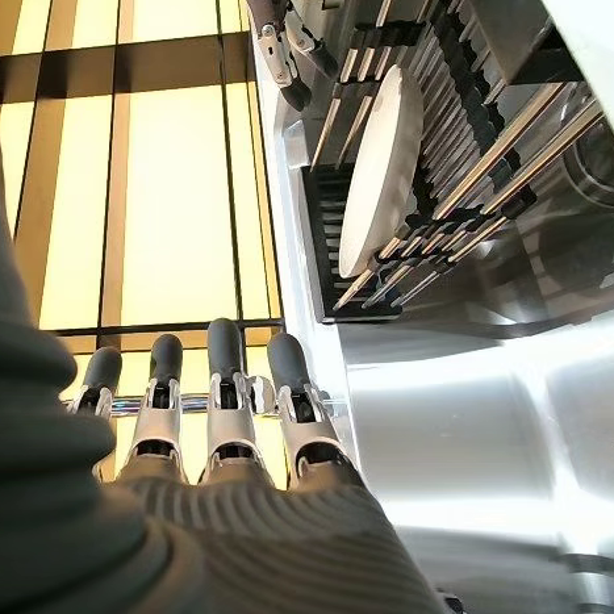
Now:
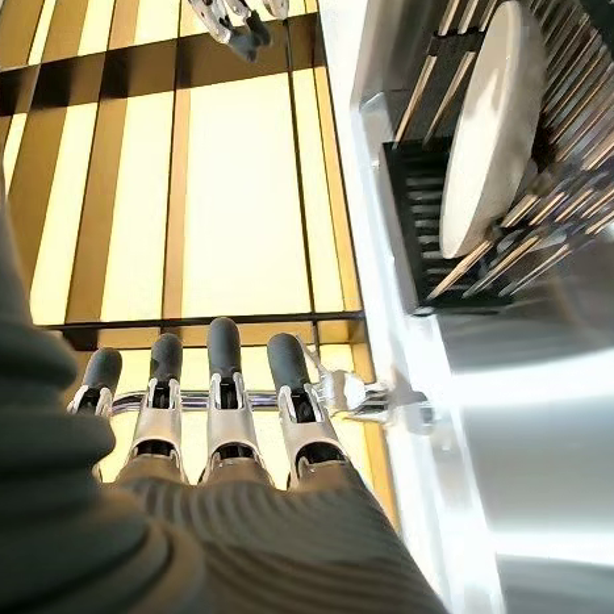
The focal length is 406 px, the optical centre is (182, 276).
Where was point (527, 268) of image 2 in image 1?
[411, 285]
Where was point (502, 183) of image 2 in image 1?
[383, 222]
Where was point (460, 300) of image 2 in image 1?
[360, 310]
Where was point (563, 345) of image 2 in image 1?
[435, 349]
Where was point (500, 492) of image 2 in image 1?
[384, 475]
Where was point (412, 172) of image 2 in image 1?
[324, 195]
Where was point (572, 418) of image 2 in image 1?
[441, 411]
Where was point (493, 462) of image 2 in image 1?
[379, 450]
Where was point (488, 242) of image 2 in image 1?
[370, 270]
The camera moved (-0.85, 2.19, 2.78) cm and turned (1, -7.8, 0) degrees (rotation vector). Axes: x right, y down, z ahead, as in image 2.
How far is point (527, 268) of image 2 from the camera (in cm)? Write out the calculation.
Same point in image 1: (411, 285)
Lens distortion: too large to triangulate
Depth by eye ≈ 33.1 cm
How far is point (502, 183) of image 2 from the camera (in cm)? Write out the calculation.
Same point in image 1: (383, 222)
Lens distortion: too large to triangulate
Depth by eye ≈ 25.9 cm
